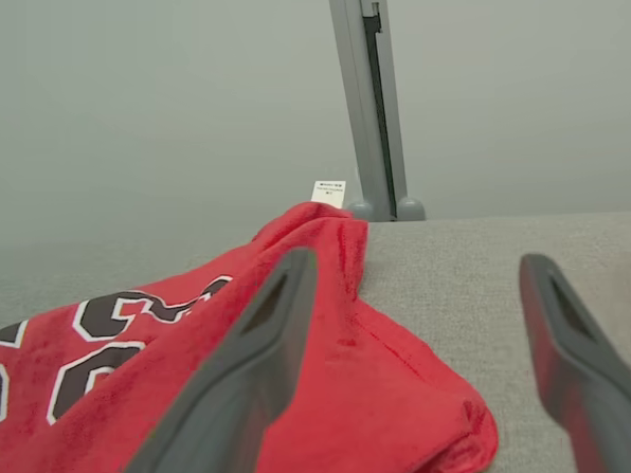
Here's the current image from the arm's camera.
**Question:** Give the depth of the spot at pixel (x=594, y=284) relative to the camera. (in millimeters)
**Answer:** 295

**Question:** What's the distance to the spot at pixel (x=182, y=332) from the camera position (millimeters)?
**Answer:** 231

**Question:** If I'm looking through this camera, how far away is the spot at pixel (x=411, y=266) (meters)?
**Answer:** 0.357

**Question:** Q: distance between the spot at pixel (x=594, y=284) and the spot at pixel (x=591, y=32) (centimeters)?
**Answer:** 38.1

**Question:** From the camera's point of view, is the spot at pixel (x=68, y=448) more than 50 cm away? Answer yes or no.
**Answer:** no

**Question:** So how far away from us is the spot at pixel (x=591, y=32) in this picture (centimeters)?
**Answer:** 53.4

